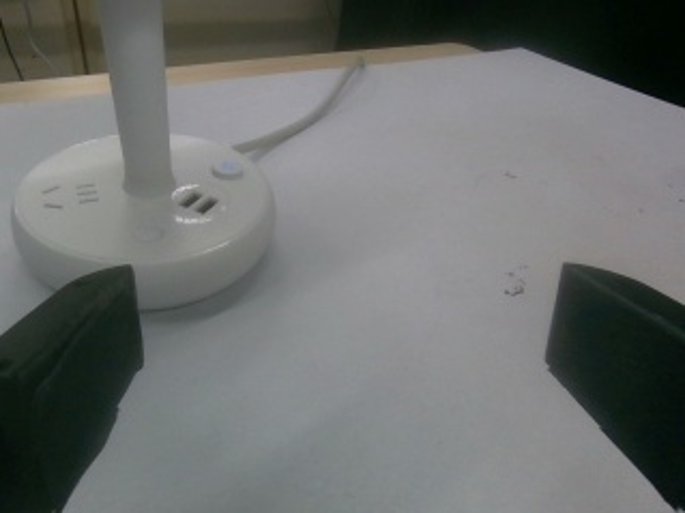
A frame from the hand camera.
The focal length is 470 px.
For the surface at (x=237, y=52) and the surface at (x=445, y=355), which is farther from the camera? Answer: surface at (x=237, y=52)
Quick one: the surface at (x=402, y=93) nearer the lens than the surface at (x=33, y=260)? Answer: nope
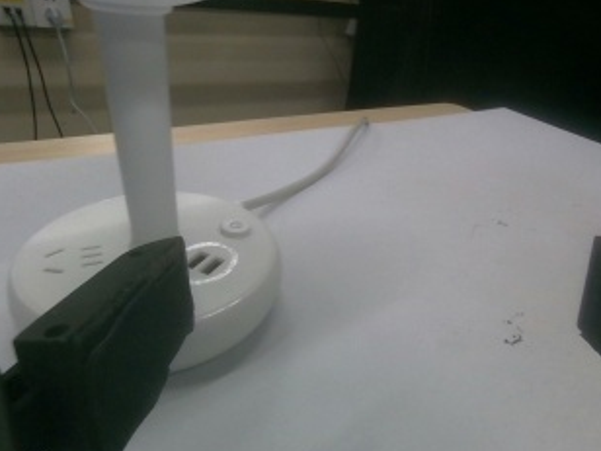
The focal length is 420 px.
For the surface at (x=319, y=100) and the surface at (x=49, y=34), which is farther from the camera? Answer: surface at (x=319, y=100)
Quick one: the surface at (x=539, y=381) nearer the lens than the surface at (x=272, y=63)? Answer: yep
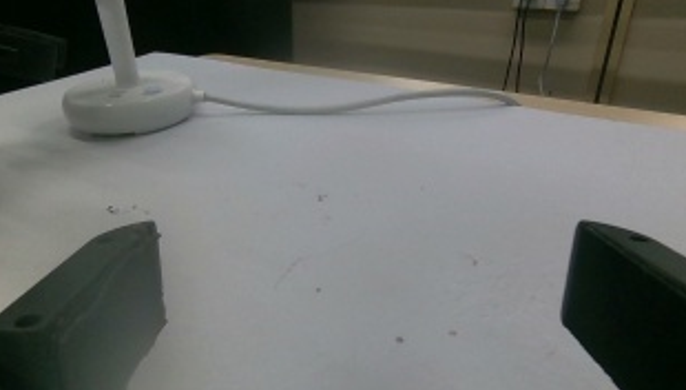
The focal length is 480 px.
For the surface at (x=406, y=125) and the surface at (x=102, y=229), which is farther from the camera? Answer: surface at (x=406, y=125)
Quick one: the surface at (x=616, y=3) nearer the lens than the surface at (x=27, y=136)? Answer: nope
